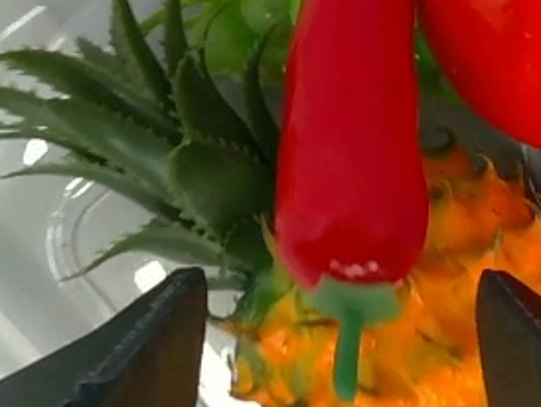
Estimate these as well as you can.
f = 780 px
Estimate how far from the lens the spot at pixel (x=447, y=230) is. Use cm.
18.5 cm
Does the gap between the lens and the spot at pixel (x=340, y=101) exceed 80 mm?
yes
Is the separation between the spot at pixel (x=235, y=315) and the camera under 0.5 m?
yes
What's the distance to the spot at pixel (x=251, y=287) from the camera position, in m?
0.204 m
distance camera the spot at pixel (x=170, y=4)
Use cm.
20.1 cm
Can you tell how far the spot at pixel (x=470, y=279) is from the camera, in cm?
18.0 cm
